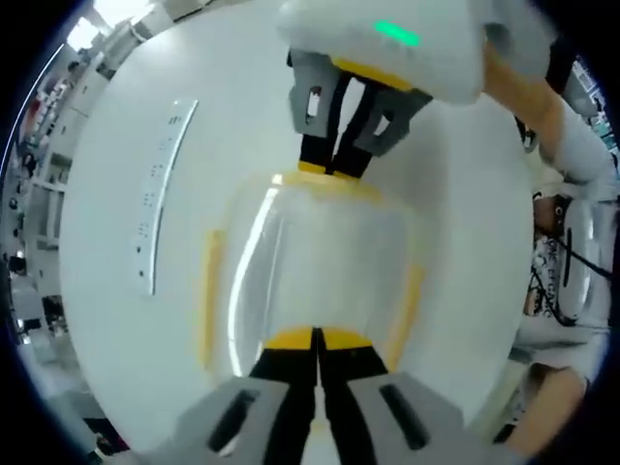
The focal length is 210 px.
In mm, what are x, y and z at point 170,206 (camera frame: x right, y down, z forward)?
(-180, -32, 206)

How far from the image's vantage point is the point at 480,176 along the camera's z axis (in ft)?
0.64

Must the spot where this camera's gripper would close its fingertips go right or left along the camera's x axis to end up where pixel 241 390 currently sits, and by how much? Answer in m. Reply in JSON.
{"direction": "left", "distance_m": 0.021}

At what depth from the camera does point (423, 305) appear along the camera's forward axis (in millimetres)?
187

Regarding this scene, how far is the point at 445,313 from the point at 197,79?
0.49 m

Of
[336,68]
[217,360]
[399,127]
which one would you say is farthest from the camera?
[217,360]

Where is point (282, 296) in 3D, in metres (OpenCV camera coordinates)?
(-0.032, 0.064, 0.194)

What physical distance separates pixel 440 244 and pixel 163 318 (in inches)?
13.80

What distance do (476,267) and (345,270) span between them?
0.17 meters

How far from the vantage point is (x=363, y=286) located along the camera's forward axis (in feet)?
0.63

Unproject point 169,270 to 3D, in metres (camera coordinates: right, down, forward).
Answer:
(-0.179, 0.047, 0.200)

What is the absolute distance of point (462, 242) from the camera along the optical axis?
0.625ft

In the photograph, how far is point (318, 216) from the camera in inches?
7.82

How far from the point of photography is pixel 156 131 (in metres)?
0.22

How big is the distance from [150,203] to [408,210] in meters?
0.32

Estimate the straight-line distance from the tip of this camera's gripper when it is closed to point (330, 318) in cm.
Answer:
7.7

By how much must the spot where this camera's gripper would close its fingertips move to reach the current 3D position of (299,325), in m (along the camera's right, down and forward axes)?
(-0.013, 0.043, 0.066)

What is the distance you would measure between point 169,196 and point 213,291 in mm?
133

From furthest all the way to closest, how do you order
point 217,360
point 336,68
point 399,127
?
1. point 217,360
2. point 399,127
3. point 336,68

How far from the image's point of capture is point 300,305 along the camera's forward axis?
0.631ft

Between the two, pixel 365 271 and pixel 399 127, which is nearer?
pixel 399 127

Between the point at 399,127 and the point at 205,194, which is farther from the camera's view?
the point at 205,194

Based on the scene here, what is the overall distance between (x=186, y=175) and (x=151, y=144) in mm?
114

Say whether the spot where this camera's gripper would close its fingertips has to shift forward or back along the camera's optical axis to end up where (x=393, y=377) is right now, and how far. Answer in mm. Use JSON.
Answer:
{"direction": "back", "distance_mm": 71}

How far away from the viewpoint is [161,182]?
0.687 feet

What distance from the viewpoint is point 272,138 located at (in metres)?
0.21
